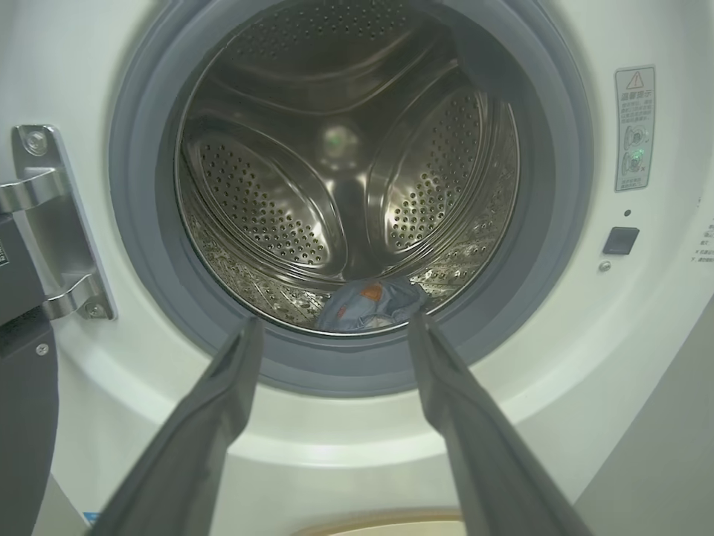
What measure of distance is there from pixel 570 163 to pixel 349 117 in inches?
13.35

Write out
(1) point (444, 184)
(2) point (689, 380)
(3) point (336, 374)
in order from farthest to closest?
(2) point (689, 380)
(1) point (444, 184)
(3) point (336, 374)

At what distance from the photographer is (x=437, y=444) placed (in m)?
0.365

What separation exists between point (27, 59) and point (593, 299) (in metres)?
0.405

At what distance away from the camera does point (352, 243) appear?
1.998 feet

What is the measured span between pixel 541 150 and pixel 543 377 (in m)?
0.204

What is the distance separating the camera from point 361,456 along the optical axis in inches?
14.25

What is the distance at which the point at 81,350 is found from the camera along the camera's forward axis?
0.882 ft

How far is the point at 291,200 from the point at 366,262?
160 mm

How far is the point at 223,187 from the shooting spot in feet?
1.631

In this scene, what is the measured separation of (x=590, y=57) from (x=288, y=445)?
1.250 ft

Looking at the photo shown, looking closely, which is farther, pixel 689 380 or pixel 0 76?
pixel 689 380

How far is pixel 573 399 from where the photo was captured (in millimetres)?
336

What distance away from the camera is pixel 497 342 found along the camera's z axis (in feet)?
1.035

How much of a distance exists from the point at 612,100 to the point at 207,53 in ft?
0.772

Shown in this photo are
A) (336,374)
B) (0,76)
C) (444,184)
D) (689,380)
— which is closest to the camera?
(0,76)

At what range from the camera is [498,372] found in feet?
1.099

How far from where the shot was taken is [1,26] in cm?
16.0

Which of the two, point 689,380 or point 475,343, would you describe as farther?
point 689,380

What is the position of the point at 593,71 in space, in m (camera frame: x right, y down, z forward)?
(0.136, -0.113, 0.208)

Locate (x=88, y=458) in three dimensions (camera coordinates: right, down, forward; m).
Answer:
(-0.246, 0.176, 0.324)

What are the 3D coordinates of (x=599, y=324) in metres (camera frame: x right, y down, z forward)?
(0.202, 0.048, 0.311)

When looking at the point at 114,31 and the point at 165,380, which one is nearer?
the point at 114,31
